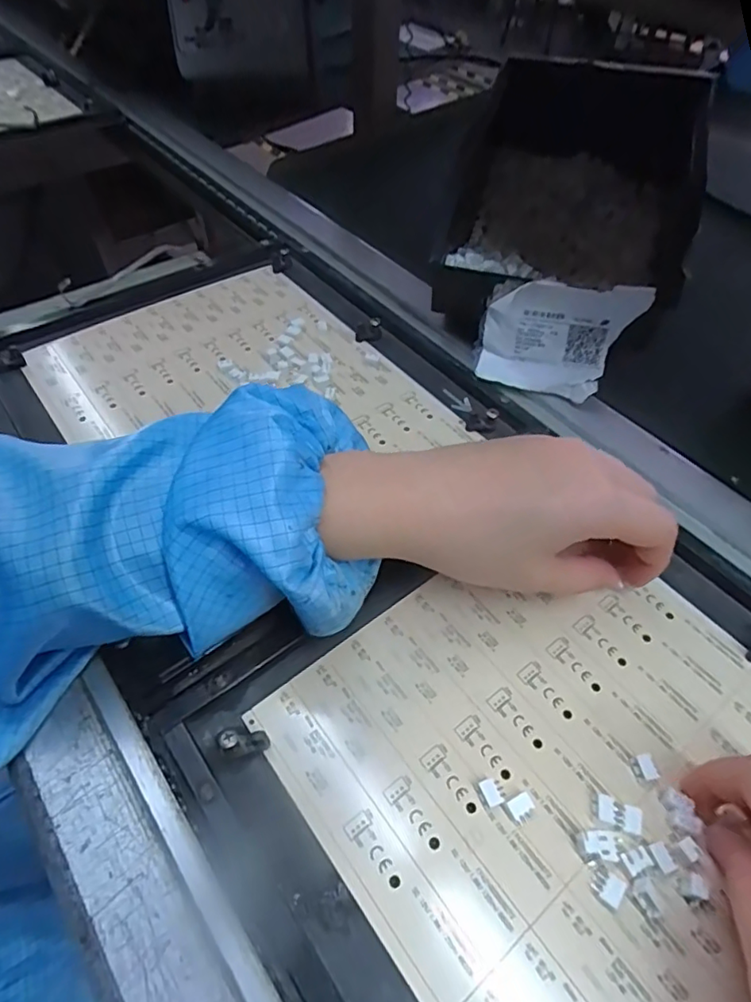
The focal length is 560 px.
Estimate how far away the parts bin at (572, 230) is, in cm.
40.2
